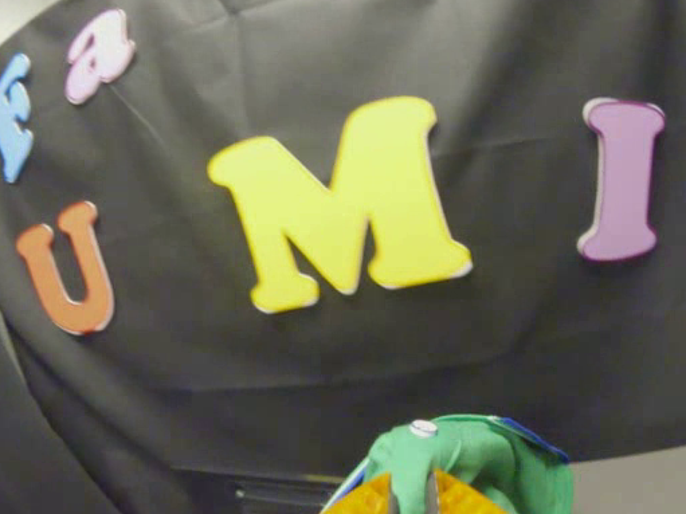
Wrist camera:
[INFO] nearer the camera, the surface at column 301, row 230 or the surface at column 89, row 283: surface at column 301, row 230
[INFO] closer to viewer the black wall at pixel column 487, row 326 vs the surface at column 445, row 454: surface at column 445, row 454
[INFO] distance camera to the green cloth at pixel column 487, row 467 (mm): 132
[INFO] d(the surface at column 100, row 155, the black wall at pixel column 487, row 326) (mm): 807
[INFO] straight-line distance the green cloth at pixel column 487, row 467 to the surface at column 375, row 227 (mm): 514
[INFO] dist the surface at column 89, row 283 to the surface at column 171, row 172 (mm): 355
[INFO] depth to the surface at column 375, row 227 (mm): 627
[INFO] nearer of the surface at column 604, row 368 and the surface at column 171, row 172: surface at column 604, row 368
